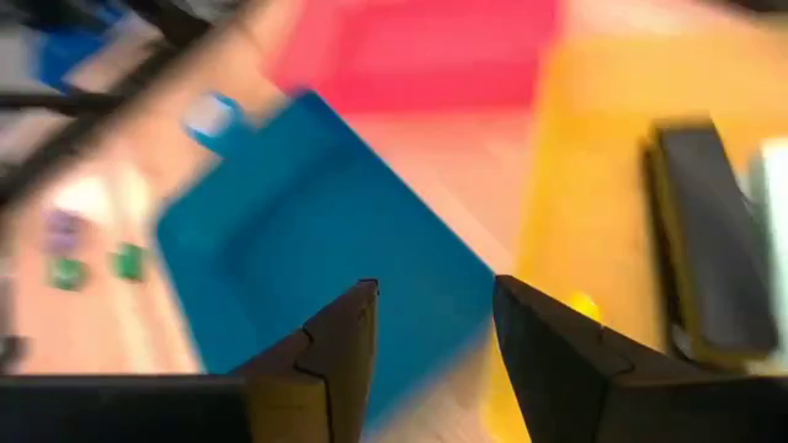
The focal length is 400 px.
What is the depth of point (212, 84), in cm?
50.8
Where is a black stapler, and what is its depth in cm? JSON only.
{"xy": [708, 251], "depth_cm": 19.4}
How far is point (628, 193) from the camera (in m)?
0.277
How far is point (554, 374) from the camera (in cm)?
7.2
